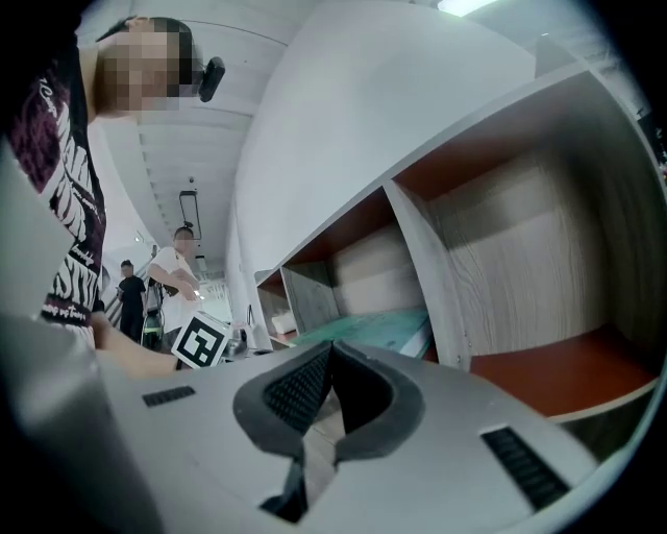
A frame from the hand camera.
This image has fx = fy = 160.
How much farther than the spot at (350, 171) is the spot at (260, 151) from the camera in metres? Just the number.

0.519

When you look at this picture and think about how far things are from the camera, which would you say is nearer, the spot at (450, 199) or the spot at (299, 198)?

spot at (450, 199)

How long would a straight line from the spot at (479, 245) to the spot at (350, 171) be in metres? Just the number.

0.306

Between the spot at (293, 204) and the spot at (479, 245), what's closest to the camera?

spot at (479, 245)

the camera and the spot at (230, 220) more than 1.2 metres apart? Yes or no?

Yes.

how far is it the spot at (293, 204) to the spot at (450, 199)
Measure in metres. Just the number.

0.509

